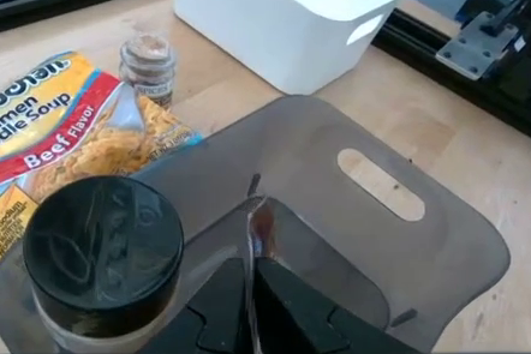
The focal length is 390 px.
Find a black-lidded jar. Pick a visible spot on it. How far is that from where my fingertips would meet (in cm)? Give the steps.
Where the fingertips would meet: pixel (245, 270), depth ≈ 11.0 cm
Black-lidded jar: pixel (103, 232), depth ≈ 10.7 cm
Ahead = object depth − fingertip depth = 10.7 − 11.0 = -0.3 cm
Right of the fingertips ≈ -3.9 cm
Down from the fingertips ≈ -1.1 cm
Total distance = √(ahead² + right² + down²) = √((-0.3)² + (-3.9)² + (-1.1)²) = 4.1 cm
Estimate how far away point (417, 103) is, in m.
0.394
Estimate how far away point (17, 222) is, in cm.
18.7
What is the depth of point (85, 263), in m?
0.101
